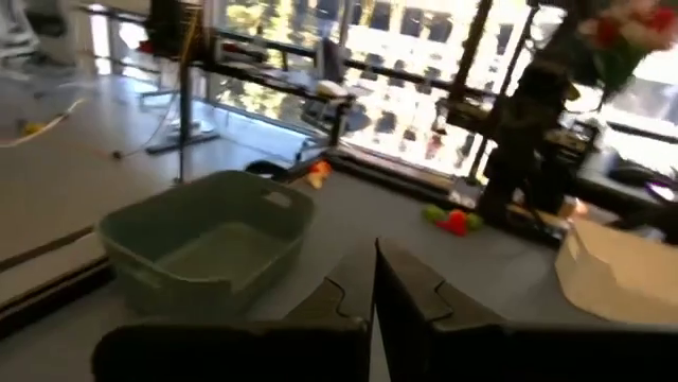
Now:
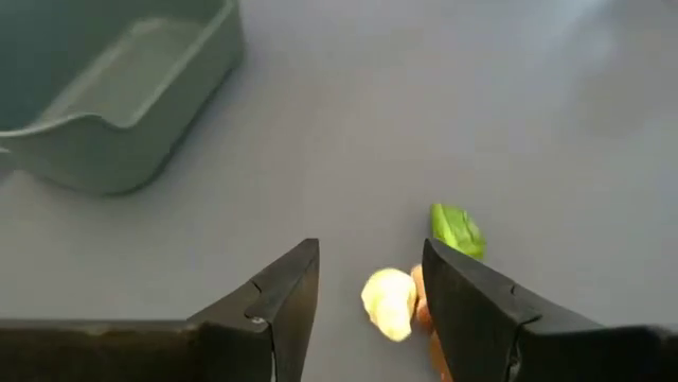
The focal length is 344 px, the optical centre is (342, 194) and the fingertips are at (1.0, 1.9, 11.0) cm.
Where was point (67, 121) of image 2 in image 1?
[217, 280]
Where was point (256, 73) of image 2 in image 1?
[301, 279]
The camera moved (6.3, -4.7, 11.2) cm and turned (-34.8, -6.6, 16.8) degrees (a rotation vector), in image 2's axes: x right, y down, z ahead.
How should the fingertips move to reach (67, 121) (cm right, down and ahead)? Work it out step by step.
Match in image 1: (217, 280)
Lens distortion: small
Without the rotation = (217, 280) rotated by (34.8, 6.6, -16.8) degrees = (258, 94)
Shift in x = 258 - 67 = 191 px
Pixels from centre = 258 - 342 = -84 px
Depth = (focal length * move right - pixels from centre * move ahead) / shift = (344 * 6.3 - (-84) * 11.2) / 191 = (2167.2 - (-940.8)) / 191 = 3108 / 191 = 16.3 cm
Right of the camera ~ -13.2 cm
Down from the camera ~ -3.5 cm
Offset = (right, down, depth) - fingertips = (-13.2, -3.5, 16.3) - (1.0, 1.9, 11.0) = (-14.2, -5.4, 5.3) cm
Is that point where the fingertips would close? no
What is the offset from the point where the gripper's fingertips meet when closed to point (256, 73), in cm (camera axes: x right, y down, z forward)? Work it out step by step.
Match in image 1: (301, 279)
Lens distortion: small
Without the rotation = (301, 279) rotated by (34.8, 6.6, -16.8) degrees = (336, 68)
Shift in x = 336 - 256 = 80 px
Pixels from centre = 336 - 342 = -6 px
Depth = (focal length * move right - pixels from centre * move ahead) / shift = (344 * 6.3 - (-6) * 11.2) / 80 = (2167.2 - (-67.2)) / 80 = 2234.4 / 80 = 27.9 cm
Right of the camera = (x - centre x) * depth / focal length = (256 - 342) * 27.9 / 344 = -7.0 cm
Down from the camera = (y - centre y) * depth / focal length = (73 - 194) * 27.9 / 344 = -9.8 cm
Offset = (right, down, depth) - fingertips = (-7.0, -9.8, 27.9) - (1.0, 1.9, 11.0) = (-8.0, -11.7, 16.9) cm
Is that point where the fingertips would close? no
